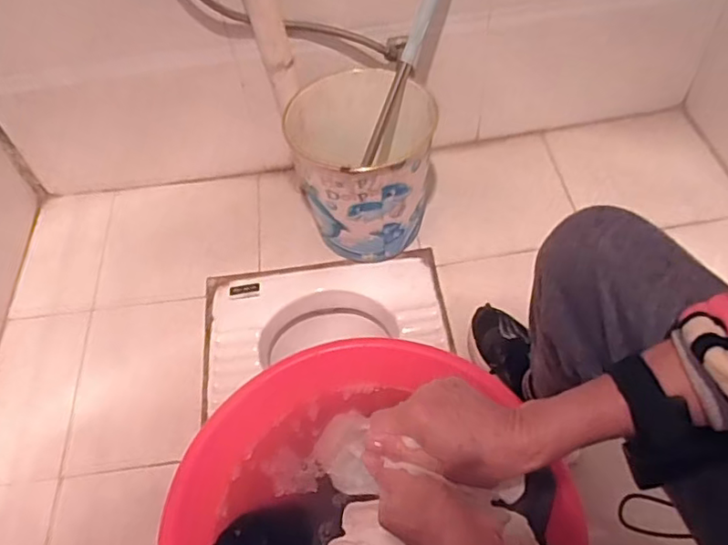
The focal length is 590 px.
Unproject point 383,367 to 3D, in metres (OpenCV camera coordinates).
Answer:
(0.028, 0.137, 0.845)

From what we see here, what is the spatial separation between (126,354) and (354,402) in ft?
1.431

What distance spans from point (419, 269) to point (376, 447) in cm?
69.1

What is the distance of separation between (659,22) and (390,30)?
0.530 meters

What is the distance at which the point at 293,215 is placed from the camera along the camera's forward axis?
127.4 cm

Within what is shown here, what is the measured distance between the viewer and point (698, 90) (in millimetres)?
1231

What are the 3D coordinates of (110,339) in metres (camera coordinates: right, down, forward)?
(-0.452, 0.120, 1.051)

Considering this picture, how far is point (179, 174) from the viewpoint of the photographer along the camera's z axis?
4.301 feet

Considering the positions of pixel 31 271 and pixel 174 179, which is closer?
pixel 31 271

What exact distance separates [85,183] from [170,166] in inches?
7.40

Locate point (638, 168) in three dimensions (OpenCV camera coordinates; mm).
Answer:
(576, -220, 1236)

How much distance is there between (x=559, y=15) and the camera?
3.692 feet

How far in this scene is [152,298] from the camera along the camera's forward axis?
1.105 meters

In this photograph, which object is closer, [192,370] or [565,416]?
[565,416]

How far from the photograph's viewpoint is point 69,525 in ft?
2.823

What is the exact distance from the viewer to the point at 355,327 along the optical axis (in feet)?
3.690

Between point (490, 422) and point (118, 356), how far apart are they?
0.789 metres

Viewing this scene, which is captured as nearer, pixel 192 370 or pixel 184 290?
pixel 192 370

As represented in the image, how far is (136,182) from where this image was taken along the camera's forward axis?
131.6cm

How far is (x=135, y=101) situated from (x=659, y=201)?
106.6 centimetres

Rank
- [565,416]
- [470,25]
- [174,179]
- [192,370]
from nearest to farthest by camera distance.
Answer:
[565,416] < [192,370] < [470,25] < [174,179]

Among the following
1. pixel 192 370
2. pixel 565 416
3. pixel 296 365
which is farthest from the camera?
pixel 192 370

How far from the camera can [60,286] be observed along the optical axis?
1.144m
